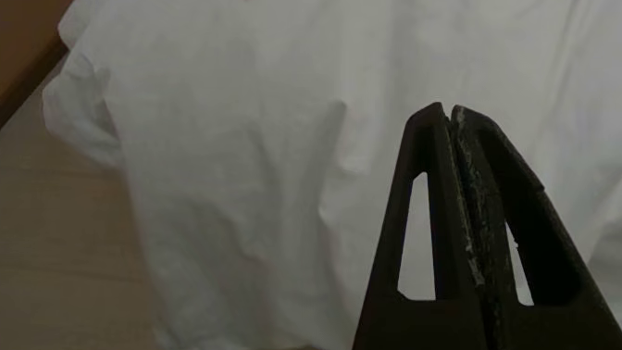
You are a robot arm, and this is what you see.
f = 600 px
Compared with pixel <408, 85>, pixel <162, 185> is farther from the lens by 4.5 inches.
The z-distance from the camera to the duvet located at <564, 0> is 13.6 inches.
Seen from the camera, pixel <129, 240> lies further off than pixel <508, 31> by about 27.0 inches.
